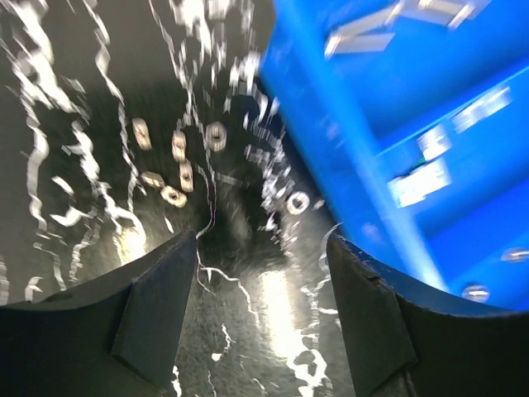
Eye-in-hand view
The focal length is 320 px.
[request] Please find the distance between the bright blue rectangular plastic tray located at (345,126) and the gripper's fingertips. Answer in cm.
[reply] About 6.4 centimetres
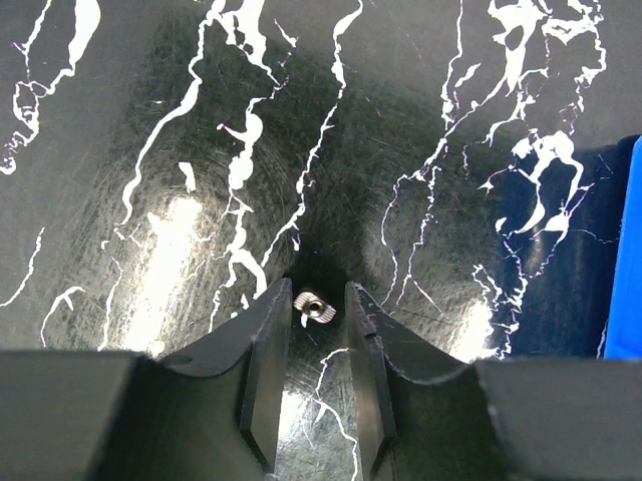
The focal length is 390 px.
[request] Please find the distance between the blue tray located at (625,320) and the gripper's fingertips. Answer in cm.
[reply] About 12.0 centimetres
